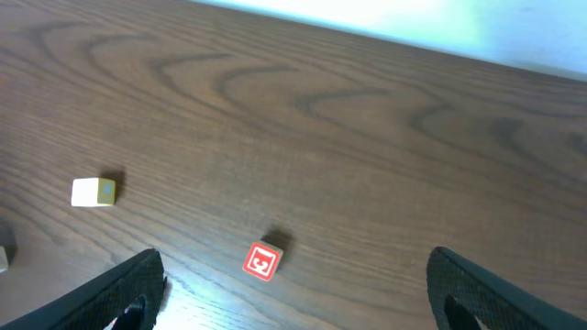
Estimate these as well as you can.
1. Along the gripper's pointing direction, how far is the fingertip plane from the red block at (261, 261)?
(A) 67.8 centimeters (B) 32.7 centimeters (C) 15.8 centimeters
(C)
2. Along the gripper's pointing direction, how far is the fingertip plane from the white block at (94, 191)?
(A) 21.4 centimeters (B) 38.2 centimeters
(A)
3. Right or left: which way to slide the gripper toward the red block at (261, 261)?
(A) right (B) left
(B)
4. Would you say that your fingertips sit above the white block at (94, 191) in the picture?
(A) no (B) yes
(A)
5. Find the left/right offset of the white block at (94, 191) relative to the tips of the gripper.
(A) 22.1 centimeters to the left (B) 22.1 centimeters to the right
(A)
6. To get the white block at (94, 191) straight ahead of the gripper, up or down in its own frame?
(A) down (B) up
(A)
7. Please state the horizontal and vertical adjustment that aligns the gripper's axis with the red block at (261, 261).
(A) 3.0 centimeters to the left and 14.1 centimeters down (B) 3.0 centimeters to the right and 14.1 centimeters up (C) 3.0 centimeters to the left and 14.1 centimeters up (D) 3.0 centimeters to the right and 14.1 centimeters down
(A)
